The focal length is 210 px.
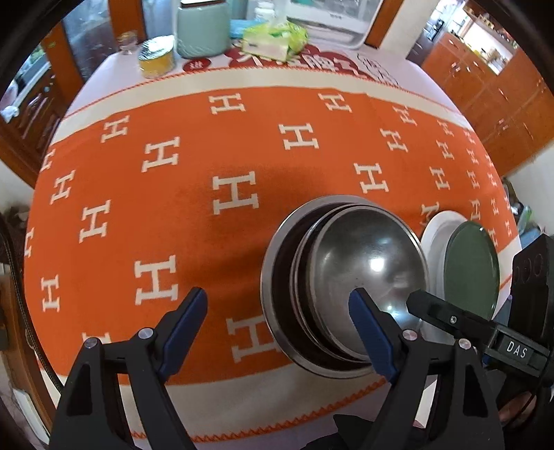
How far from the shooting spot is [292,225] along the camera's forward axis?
0.158m

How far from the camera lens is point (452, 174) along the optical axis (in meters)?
0.301

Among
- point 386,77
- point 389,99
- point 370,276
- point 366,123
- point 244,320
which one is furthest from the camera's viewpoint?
point 386,77

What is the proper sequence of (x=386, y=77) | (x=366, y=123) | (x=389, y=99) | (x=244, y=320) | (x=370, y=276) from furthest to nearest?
(x=386, y=77), (x=389, y=99), (x=366, y=123), (x=244, y=320), (x=370, y=276)

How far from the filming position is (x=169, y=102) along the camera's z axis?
0.806 feet

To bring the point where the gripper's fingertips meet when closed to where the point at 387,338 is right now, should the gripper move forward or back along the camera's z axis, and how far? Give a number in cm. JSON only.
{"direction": "back", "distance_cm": 6.0}

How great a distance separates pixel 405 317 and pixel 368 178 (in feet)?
0.597

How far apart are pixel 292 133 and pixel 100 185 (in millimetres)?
256

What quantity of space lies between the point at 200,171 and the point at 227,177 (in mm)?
32

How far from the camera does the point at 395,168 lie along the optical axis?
0.878ft

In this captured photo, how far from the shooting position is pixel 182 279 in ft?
0.596

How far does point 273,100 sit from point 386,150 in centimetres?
18.6

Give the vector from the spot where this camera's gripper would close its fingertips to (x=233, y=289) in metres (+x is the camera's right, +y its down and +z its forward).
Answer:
(-0.038, 0.015, 0.057)

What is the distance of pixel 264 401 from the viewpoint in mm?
157

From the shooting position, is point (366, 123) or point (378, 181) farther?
point (366, 123)

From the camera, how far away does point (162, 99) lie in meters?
0.245

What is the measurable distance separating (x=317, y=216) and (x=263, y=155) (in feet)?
0.385

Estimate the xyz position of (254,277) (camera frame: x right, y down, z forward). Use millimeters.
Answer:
(-19, 39, 193)

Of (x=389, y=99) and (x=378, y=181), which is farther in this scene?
(x=389, y=99)

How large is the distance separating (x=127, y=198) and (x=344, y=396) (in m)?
0.318

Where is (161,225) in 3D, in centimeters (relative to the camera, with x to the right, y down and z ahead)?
(-11.5, -1.0, 19.3)

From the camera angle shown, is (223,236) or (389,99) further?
(389,99)

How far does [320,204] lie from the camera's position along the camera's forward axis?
0.168m

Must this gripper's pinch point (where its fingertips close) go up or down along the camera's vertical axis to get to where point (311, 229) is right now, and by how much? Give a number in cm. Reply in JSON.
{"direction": "up", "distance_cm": 3.8}

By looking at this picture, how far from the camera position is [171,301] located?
0.173 metres

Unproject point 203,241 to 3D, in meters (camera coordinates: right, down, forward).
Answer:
(-0.069, 0.006, 0.195)

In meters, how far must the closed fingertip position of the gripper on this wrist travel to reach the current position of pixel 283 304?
0.014
